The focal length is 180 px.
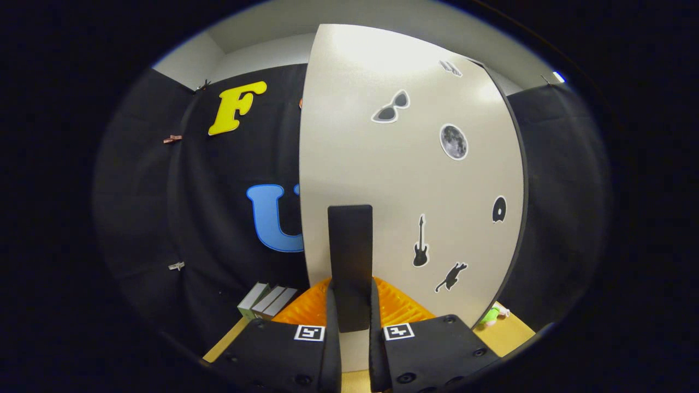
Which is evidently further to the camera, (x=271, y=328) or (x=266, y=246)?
(x=266, y=246)

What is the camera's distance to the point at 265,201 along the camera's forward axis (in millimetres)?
650

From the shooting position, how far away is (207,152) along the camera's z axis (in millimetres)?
606

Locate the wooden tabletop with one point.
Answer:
(516,333)

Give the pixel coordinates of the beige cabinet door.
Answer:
[404,180]

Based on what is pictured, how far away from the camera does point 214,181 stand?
2.022 ft

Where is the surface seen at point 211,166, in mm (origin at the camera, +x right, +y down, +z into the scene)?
(-657, -194, 612)

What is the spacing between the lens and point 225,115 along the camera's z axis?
647 mm

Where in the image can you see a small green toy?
(490, 316)

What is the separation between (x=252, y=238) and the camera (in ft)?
2.101

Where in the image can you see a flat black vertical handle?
[350, 245]

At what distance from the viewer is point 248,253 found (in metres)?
0.624

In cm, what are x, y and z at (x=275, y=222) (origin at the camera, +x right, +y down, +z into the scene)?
(-31.1, 8.8, 65.8)

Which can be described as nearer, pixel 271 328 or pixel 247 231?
pixel 271 328

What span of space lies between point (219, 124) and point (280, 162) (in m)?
0.495

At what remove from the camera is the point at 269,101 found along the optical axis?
639 mm

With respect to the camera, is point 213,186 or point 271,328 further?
point 213,186

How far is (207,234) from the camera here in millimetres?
583

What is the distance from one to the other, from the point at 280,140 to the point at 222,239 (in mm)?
546

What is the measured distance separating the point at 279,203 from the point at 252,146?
12.40 inches

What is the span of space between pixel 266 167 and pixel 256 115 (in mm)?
305
